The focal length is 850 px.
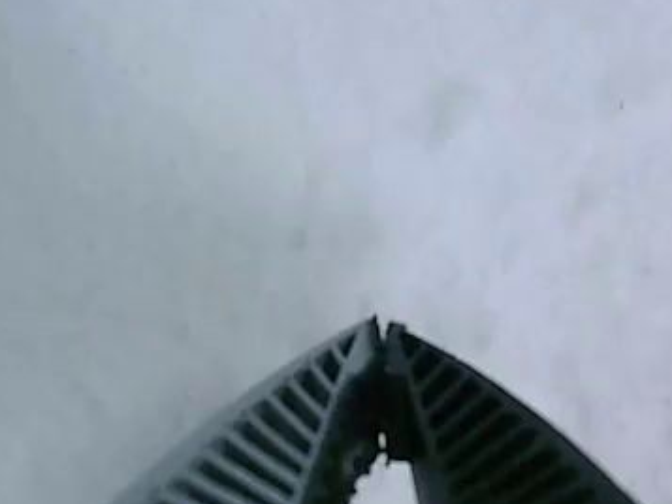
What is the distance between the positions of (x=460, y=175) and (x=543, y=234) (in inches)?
0.73

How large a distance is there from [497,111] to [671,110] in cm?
3.2

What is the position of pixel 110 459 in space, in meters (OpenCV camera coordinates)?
(-0.040, 0.037, 0.160)

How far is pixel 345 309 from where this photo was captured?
0.156 m

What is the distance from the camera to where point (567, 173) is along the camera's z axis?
0.153 m

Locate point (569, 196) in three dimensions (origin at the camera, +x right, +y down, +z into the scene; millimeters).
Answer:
(43, -10, 152)

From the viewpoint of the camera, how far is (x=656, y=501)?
0.489 ft

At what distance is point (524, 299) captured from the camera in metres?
0.153

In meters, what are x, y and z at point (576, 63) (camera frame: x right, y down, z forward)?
(0.045, -0.035, 0.153)

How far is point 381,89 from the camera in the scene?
15.7 centimetres

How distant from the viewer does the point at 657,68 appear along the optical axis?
151 mm

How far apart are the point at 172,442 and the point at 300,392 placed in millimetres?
58

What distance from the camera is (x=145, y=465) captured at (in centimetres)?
15.9

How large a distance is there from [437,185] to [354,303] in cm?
2.6

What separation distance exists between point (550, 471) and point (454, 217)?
69 mm

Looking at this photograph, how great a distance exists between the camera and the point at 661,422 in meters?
0.149

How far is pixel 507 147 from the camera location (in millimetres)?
154

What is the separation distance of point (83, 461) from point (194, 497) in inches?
2.91
